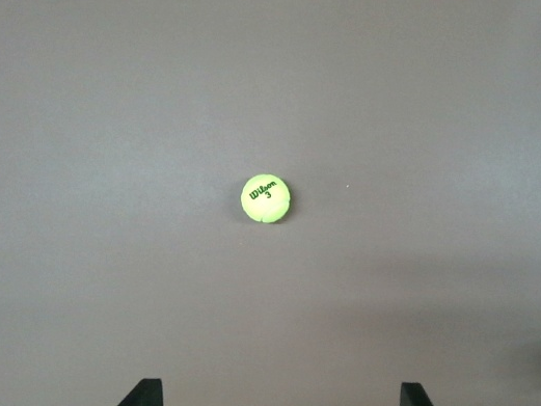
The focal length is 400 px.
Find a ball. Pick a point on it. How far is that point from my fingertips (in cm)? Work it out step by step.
Where the fingertips would meet: at (282, 404), depth ≈ 16.4 cm
Ball: at (266, 195), depth ≈ 54.5 cm
Forward = object depth - fingertip depth = 54.5 - 16.4 = 38.1 cm
Right of the fingertips ≈ -4.5 cm
Down from the fingertips ≈ -13.9 cm
Distance = √(forward² + right² + down²) = √(38.1² + (-4.5)² + (-13.9)²) = 40.8 cm
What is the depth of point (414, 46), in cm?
58.7
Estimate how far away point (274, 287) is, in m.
0.620
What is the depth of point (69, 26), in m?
0.579
